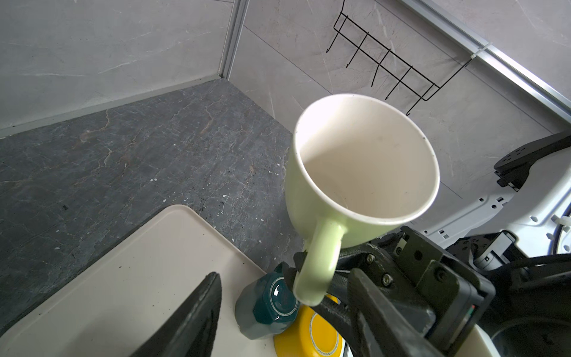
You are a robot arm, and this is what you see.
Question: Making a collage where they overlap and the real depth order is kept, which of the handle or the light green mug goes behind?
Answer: the light green mug

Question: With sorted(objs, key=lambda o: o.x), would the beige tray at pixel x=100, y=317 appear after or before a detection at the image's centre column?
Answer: before

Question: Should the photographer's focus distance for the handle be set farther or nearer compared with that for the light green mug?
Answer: nearer

